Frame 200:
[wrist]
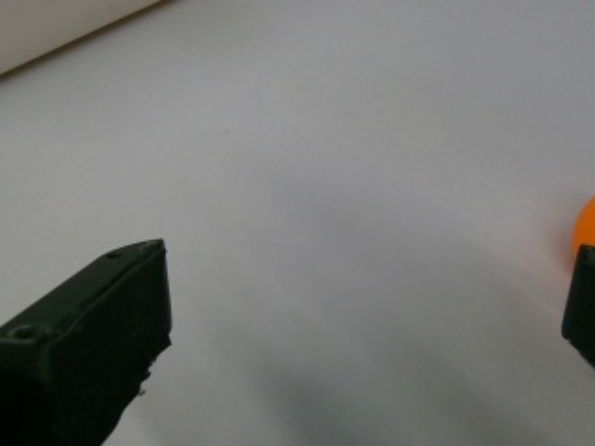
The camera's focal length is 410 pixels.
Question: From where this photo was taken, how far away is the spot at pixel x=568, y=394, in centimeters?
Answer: 11.3 centimetres

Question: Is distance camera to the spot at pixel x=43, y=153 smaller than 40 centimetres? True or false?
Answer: true

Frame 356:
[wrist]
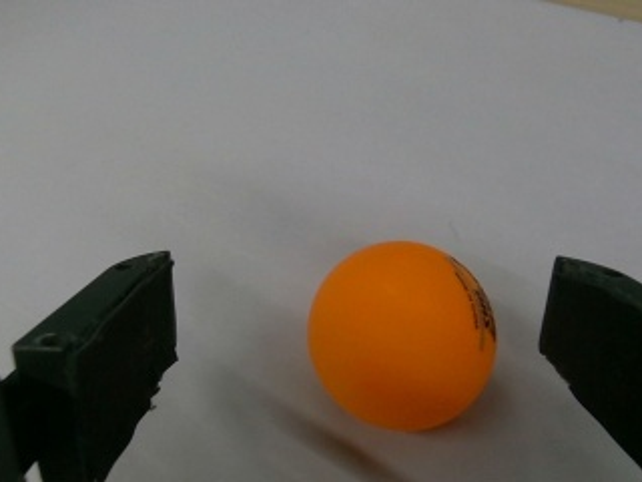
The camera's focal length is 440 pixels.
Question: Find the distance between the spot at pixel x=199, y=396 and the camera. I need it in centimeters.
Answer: 10.8 centimetres

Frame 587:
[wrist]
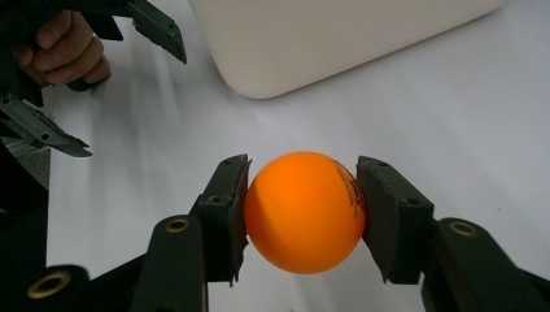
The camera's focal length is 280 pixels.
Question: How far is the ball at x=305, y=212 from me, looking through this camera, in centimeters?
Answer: 6.7 centimetres

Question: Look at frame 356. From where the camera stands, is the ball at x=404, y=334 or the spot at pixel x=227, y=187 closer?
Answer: the ball at x=404, y=334

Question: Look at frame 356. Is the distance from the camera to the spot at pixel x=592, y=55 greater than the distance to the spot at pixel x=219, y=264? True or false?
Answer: true

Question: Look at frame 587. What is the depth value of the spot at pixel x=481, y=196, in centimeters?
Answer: 16.1 centimetres

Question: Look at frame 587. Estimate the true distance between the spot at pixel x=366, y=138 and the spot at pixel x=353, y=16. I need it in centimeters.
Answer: 7.7 centimetres

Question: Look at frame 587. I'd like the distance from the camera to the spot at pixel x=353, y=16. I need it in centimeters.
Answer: 17.0 centimetres

